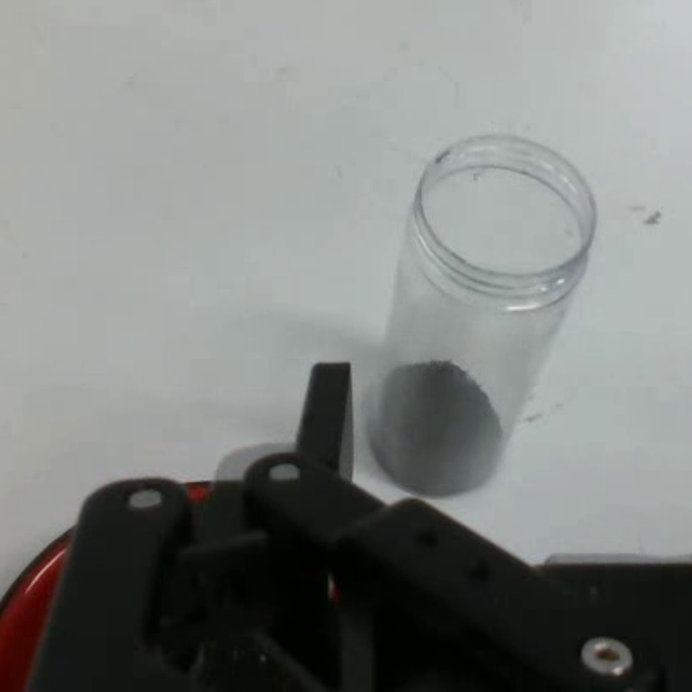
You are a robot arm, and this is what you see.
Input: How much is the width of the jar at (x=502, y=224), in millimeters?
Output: The real width of the jar at (x=502, y=224) is roughly 59 mm.
